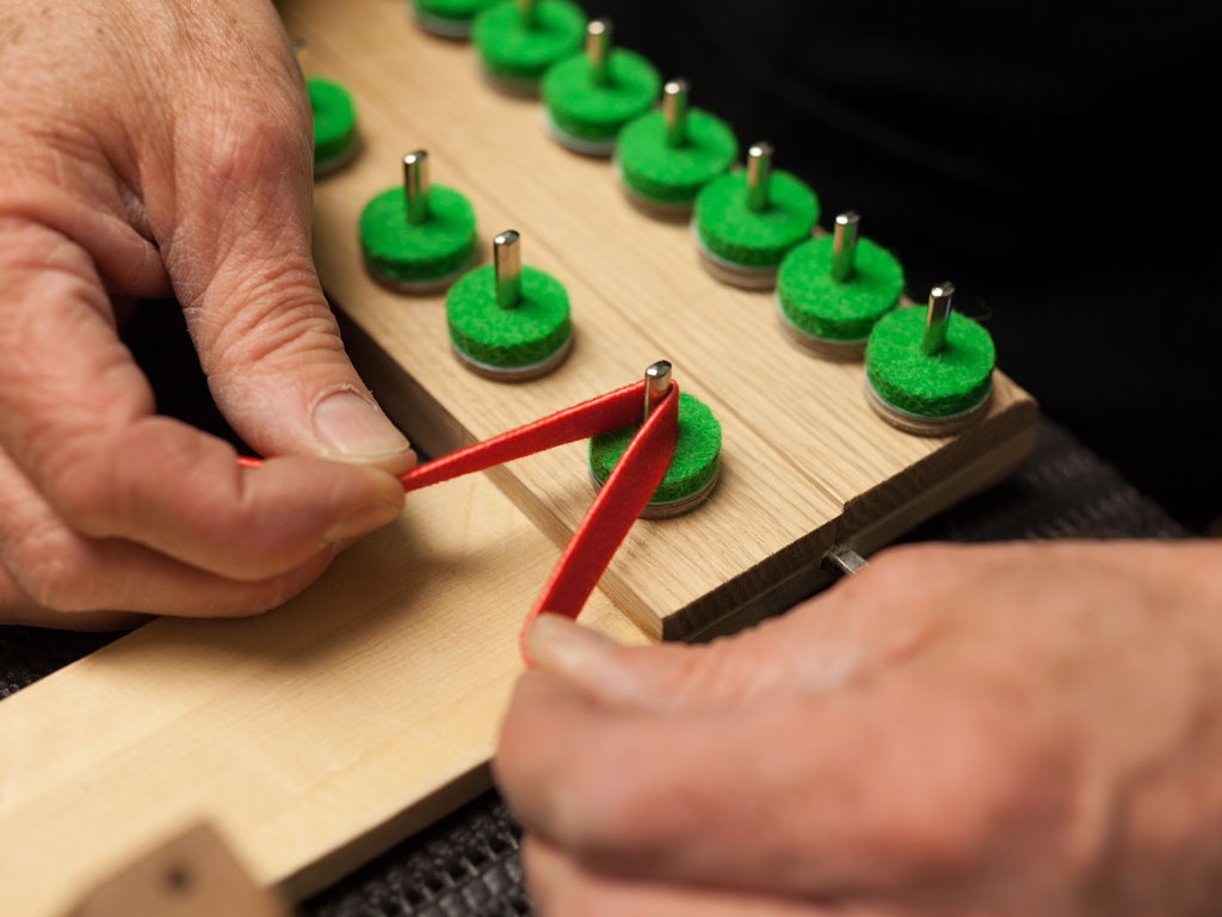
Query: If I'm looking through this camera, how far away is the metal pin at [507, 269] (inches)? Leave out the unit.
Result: 12.5
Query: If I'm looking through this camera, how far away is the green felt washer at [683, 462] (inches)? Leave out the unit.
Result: 11.7
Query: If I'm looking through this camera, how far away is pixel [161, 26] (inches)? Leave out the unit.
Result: 12.4
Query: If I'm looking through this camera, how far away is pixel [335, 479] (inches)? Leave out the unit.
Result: 11.0
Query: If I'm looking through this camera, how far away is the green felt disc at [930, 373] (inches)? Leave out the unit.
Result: 12.3
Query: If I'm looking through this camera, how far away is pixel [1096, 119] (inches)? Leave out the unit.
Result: 16.2
